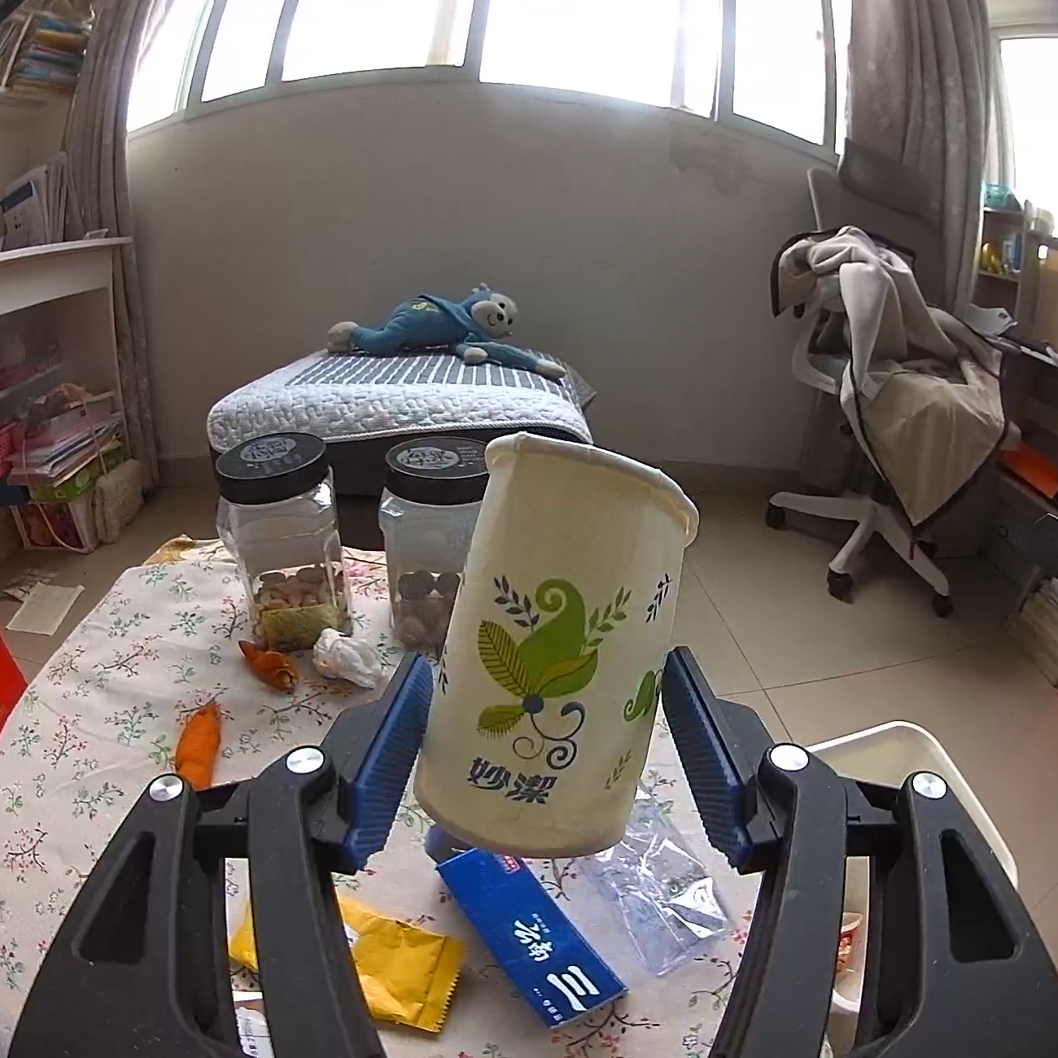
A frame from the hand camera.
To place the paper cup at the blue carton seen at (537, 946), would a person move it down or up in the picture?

down

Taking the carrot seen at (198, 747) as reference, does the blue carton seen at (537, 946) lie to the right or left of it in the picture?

right

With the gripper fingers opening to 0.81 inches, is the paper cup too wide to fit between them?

yep

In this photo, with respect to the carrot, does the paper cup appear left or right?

right

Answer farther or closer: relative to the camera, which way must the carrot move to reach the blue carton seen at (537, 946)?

closer

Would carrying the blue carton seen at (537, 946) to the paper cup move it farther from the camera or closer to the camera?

closer

